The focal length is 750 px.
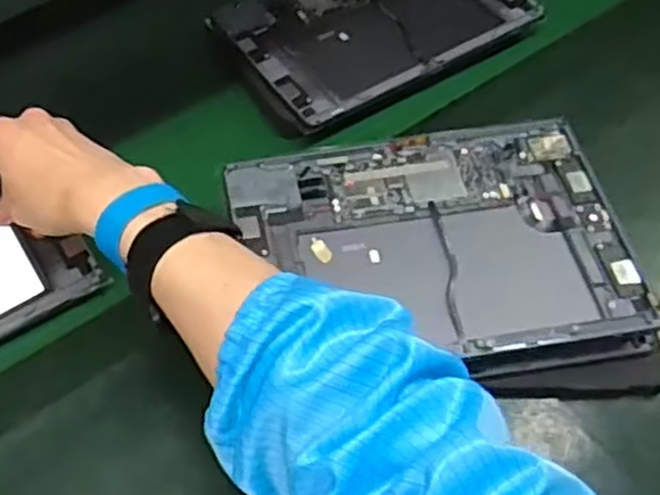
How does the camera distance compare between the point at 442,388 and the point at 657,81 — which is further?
the point at 657,81

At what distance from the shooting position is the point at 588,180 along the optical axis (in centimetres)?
56.5

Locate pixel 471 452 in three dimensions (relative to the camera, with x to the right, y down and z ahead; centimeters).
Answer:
(4.9, 7.3, 28.9)

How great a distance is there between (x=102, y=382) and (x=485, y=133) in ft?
1.091

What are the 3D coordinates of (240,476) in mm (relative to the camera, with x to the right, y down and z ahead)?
(-41, 101, 341)

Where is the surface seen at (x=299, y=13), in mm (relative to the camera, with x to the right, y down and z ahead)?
(-29, -216, 683)

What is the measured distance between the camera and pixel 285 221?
519 mm

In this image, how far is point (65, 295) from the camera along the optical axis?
515 mm

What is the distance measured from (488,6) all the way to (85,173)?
0.445 metres

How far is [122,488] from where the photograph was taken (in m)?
0.472

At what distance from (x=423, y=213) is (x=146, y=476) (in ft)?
0.835

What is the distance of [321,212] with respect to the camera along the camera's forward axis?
0.526 metres

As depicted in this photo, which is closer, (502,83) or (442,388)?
(442,388)

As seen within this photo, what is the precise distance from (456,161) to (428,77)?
12.6cm

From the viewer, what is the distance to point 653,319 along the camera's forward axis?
51.2 centimetres

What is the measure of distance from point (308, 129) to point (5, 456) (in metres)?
0.326

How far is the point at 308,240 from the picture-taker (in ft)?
1.685

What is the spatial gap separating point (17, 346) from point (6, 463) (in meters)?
0.078

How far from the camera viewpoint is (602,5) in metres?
0.721

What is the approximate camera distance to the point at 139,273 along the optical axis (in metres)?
0.390
